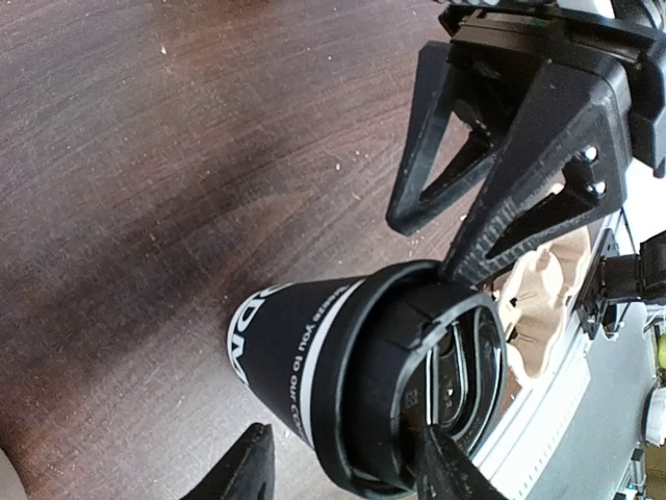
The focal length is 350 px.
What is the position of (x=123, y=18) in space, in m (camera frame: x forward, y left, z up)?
(0.176, 0.157, 0.174)

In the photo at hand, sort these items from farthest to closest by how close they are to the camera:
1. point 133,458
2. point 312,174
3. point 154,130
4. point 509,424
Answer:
1. point 509,424
2. point 312,174
3. point 154,130
4. point 133,458

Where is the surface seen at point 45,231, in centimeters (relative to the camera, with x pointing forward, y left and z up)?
(14.9, 16.8, 1.6)

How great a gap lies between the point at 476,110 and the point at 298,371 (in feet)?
0.41

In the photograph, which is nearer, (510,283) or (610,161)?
(610,161)

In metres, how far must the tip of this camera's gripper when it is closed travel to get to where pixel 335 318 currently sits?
0.04

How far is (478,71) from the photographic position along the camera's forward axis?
0.12 m

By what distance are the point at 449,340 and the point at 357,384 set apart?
34 mm

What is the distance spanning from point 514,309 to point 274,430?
240mm

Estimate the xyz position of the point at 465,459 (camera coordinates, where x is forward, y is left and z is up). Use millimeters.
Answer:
(69, -29, -46)

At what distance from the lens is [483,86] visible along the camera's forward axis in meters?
0.13

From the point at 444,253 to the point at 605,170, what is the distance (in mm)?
189

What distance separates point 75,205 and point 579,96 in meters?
0.23

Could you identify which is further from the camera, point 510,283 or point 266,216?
point 510,283

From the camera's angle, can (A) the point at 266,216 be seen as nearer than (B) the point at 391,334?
No

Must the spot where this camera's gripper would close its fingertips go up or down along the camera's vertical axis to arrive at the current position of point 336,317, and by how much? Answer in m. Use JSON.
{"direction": "up", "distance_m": 0.036}

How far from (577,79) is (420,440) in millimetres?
110

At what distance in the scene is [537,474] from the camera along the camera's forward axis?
12.32 inches

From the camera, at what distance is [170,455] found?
0.17 meters

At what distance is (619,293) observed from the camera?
377 mm

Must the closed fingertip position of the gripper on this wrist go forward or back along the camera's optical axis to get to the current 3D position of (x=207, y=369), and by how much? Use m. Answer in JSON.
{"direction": "forward", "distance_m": 0.092}

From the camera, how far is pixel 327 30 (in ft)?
0.83

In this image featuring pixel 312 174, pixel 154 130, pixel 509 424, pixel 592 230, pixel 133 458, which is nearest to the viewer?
pixel 133 458

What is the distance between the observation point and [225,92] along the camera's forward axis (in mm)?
208

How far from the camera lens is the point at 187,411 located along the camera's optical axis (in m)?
0.18

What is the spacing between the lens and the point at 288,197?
0.22 m

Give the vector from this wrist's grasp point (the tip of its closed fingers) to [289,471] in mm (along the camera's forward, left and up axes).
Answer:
(104, 35, -83)
